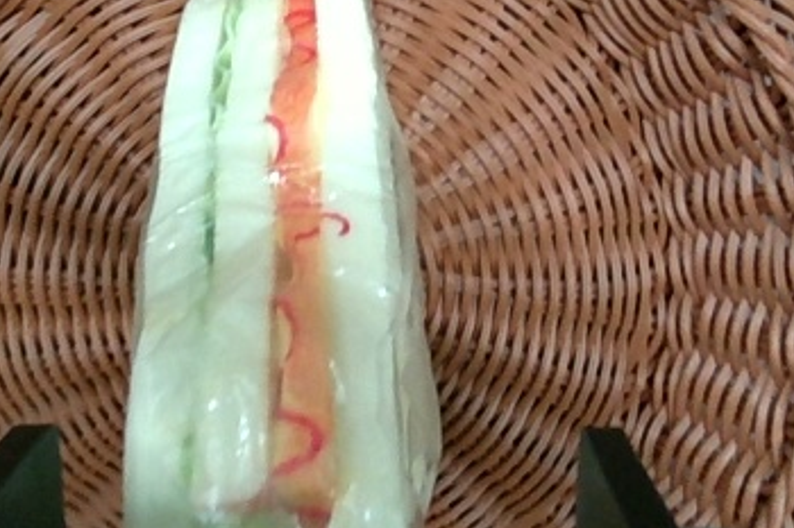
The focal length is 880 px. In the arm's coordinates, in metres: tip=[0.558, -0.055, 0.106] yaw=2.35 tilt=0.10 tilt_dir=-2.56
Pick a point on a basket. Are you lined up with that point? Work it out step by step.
Basket: at (656, 128)
Where the gripper would land: (326, 442)
Offset right in the image ≈ 0.091 m
Offset up in the image ≈ 0.055 m
Image right, in the arm's axes = (cos(yaw), sin(yaw)) = (cos(2.35), sin(2.35)) = (-0.703, 0.711)
Image up, in the arm's axes = (-sin(yaw), cos(yaw)) = (-0.711, -0.703)
Move = offset right · image right + offset up · image up = 0.091 · (-0.703, 0.711) + 0.055 · (-0.711, -0.703) = (-0.103, 0.026) m
Goal = tip + move = (0.558, -0.055) + (-0.103, 0.026) = (0.455, -0.029) m
Length of the move = √((-0.103)² + 0.026²) = 0.106 m
Lined up (within 0.02 m)? 0.106 ≥ 0.02, so no
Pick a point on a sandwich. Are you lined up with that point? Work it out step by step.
Sandwich: at (277, 288)
Where the gripper would land: (326, 442)
Offset right in the image ≈ -0.009 m
Offset up in the image ≈ 0.030 m
Image right, in the arm's axes = (cos(yaw), sin(yaw)) = (cos(2.35), sin(2.35)) = (-0.703, 0.711)
Image up, in the arm's axes = (-sin(yaw), cos(yaw)) = (-0.711, -0.703)
Move = offset right · image right + offset up · image up = -0.009 · (-0.703, 0.711) + 0.030 · (-0.711, -0.703) = (-0.015, -0.027) m
Goal = tip + move = (0.558, -0.055) + (-0.015, -0.027) = (0.543, -0.082) m
Length of the move = √((-0.015)² + (-0.027)²) = 0.031 m
Lined up (within 0.02 m)? 0.031 ≥ 0.02, so no
